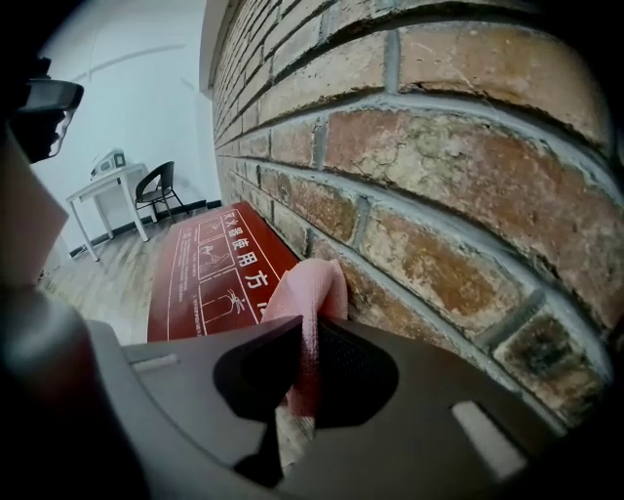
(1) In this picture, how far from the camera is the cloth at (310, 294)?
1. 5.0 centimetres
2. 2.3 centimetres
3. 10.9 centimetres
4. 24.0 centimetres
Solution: 3
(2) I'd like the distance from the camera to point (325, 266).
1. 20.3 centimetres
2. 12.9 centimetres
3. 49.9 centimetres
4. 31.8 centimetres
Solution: 2
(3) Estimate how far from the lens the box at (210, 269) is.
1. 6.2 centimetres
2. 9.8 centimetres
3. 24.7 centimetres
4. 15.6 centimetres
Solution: 4
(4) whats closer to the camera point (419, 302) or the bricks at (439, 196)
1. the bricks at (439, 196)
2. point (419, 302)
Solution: 1
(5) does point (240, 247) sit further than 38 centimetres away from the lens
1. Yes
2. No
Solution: 2
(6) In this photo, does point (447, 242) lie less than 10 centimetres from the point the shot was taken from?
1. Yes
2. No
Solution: 1
